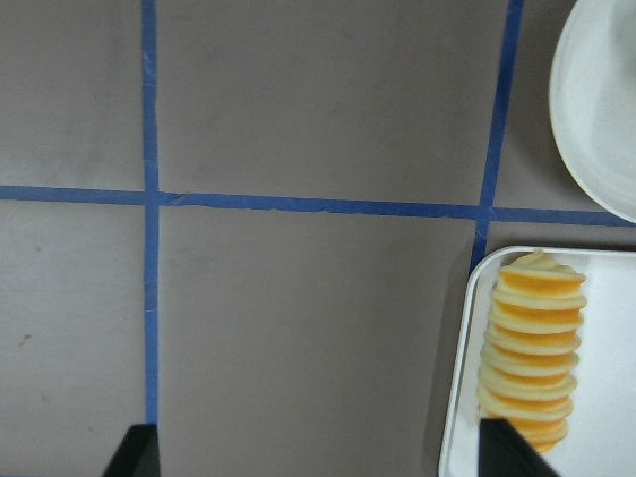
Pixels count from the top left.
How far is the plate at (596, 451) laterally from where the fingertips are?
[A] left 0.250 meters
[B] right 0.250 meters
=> [B]
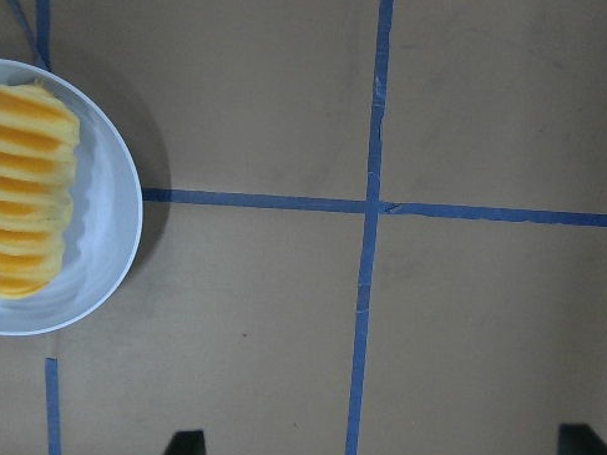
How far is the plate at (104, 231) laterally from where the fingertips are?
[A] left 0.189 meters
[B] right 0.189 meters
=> [A]
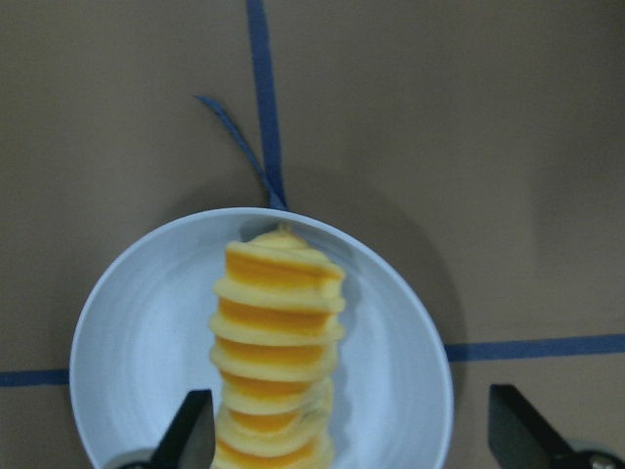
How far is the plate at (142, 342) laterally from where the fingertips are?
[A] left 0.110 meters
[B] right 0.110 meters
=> [A]
